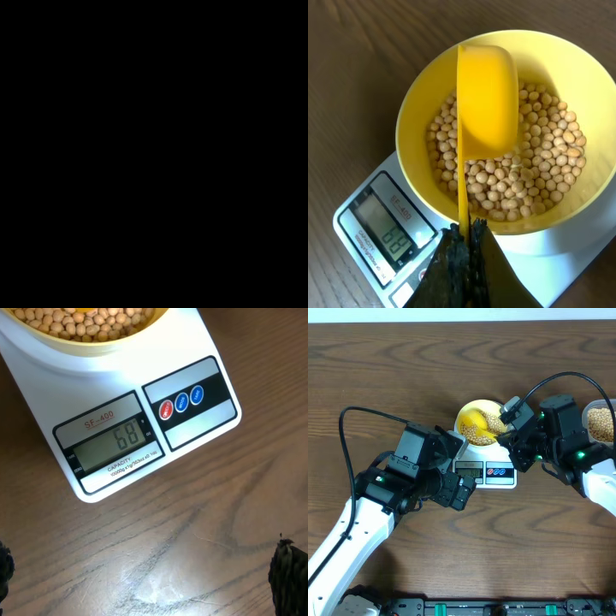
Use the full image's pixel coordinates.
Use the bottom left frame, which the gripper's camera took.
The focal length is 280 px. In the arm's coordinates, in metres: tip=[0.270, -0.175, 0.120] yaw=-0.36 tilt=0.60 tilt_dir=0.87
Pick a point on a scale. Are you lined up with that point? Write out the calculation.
Scale: at (41, 376)
Spot straight below the gripper: (108, 521)
Error right in the picture: about -0.051 m
Error up in the picture: about 0.102 m
Picture right, in the arm's axes = (cos(yaw), sin(yaw)) = (cos(-0.36), sin(-0.36)) = (0.936, -0.352)
Picture up, in the arm's axes = (-sin(yaw), cos(yaw)) = (0.352, 0.936)
Move = error right * picture right + error up * picture up = -0.051 * (0.936, -0.352) + 0.102 * (0.352, 0.936) = (-0.012, 0.113) m
Goal = tip + move = (0.270, -0.175) + (-0.012, 0.113) = (0.258, -0.062) m
Distance to move = sqrt((-0.012)^2 + 0.113^2) = 0.114 m
Lined up (within 0.02 m)? 0.114 >= 0.02, so no
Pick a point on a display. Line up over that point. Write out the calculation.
Display: at (118, 440)
Spot straight below the gripper: (108, 521)
Error right in the picture: about 0.005 m
Error up in the picture: about 0.062 m
Picture right, in the arm's axes = (cos(yaw), sin(yaw)) = (cos(-0.36), sin(-0.36)) = (0.936, -0.352)
Picture up, in the arm's axes = (-sin(yaw), cos(yaw)) = (0.352, 0.936)
Move = error right * picture right + error up * picture up = 0.005 * (0.936, -0.352) + 0.062 * (0.352, 0.936) = (0.027, 0.056) m
Goal = tip + move = (0.270, -0.175) + (0.027, 0.056) = (0.297, -0.119) m
Distance to move = sqrt(0.027^2 + 0.056^2) = 0.062 m
Lined up already (within 0.02 m)? 0.062 >= 0.02, so no
